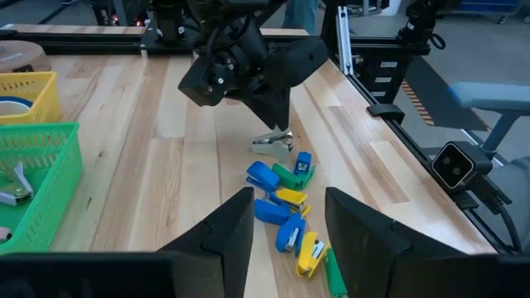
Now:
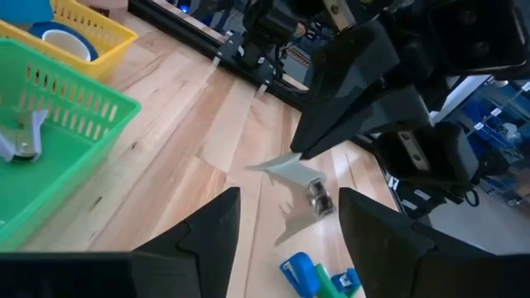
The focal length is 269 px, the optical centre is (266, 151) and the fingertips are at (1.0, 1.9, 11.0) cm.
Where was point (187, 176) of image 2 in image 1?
[151, 155]
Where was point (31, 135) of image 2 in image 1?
[20, 182]
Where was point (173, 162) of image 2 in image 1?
[136, 151]
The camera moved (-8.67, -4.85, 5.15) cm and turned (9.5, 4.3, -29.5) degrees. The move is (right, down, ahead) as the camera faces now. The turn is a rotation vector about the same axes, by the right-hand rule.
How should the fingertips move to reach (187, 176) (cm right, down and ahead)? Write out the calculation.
Match in image 1: (151, 155)
Lens distortion: small
With the camera's turn undone = (151, 155) rotated by (-9.5, -4.3, 29.5) degrees = (130, 134)
Parallax in x = 130 − 187 = -57 px
Pixels from centre = 130 − 266 = -136 px
Depth = (focal length × move right − pixels from centre × move ahead) ÷ parallax = (269 × (-8.67) − (-136) × 5.15) ÷ (-57) = (-2332.23 − (-700.4)) ÷ (-57) = -1631.83 ÷ (-57) = 28.6 cm
Right of the camera = (x − centre x) × depth ÷ focal length = (187 − 266) × 28.6 ÷ 269 = -8.4 cm
Down from the camera = (y − centre y) × depth ÷ focal length = (176 − 151) × 28.6 ÷ 269 = 2.7 cm
From the fingertips = (right, down, depth) − fingertips = (-8.4, 2.7, 28.6) − (1.0, 1.9, 11.0) = (-9.4, 0.8, 17.6) cm
Would the fingertips close on that exact spot? no
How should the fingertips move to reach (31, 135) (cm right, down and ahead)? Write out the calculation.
Match in image 1: (20, 182)
Lens distortion: small
With the camera's turn undone = (20, 182) rotated by (-9.5, -4.3, 29.5) degrees = (-11, 89)
Parallax in y = 89 − 135 = -46 px
Pixels from centre = 89 − 151 = -62 px
Depth = (focal length × move down − pixels from centre × move ahead) ÷ parallax = (269 × (-4.85) − (-62) × 5.15) ÷ (-46) = (-1304.65 − (-319.3)) ÷ (-46) = -985.35 ÷ (-46) = 21.4 cm
Right of the camera ≈ -19.0 cm
Down from the camera ≈ -1.3 cm
From the fingertips = (right, down, depth) − fingertips = (-19.0, -1.3, 21.4) − (1.0, 1.9, 11.0) = (-20.0, -3.2, 10.4) cm
Would the fingertips close on that exact spot? no
